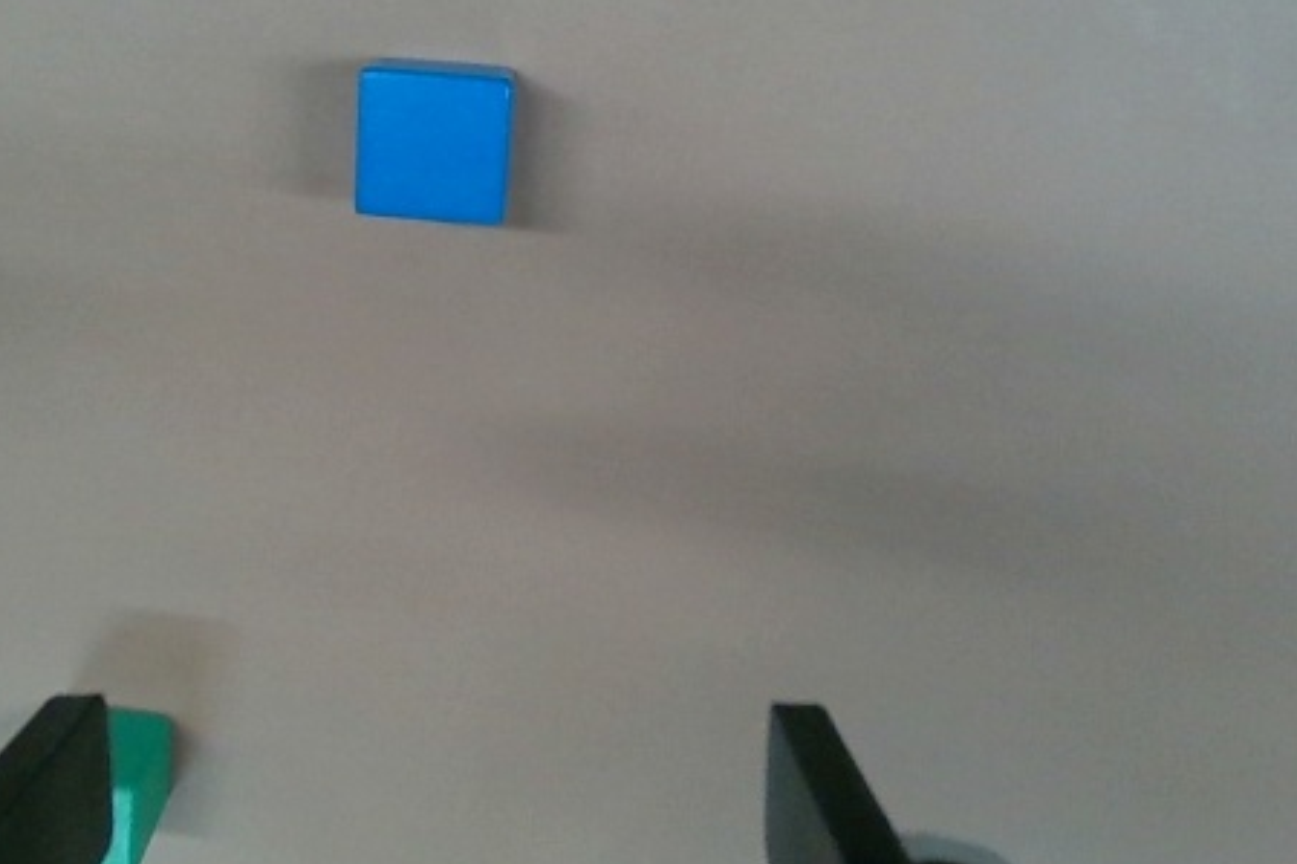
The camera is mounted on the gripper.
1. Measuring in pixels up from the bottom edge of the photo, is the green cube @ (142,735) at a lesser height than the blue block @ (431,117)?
yes
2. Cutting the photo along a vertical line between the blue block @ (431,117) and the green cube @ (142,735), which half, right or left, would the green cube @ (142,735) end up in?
left
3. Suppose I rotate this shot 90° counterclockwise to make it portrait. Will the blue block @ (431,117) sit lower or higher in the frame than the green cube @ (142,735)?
higher
